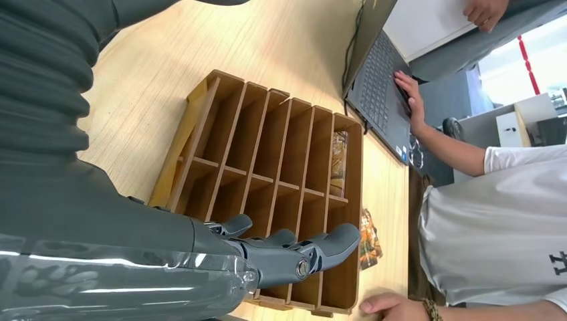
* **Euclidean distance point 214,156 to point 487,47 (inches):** 35.3
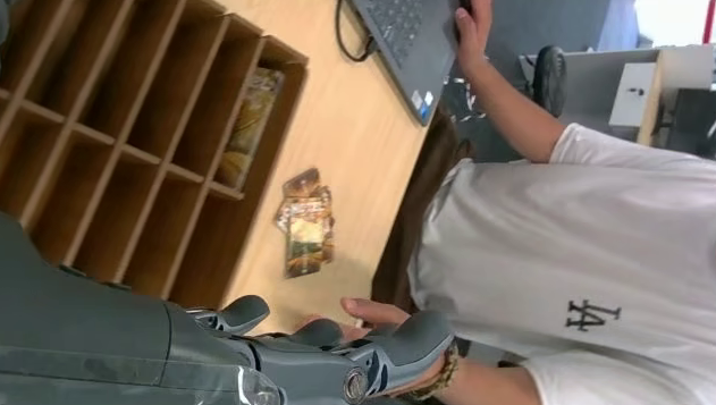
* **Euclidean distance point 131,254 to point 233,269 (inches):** 2.5
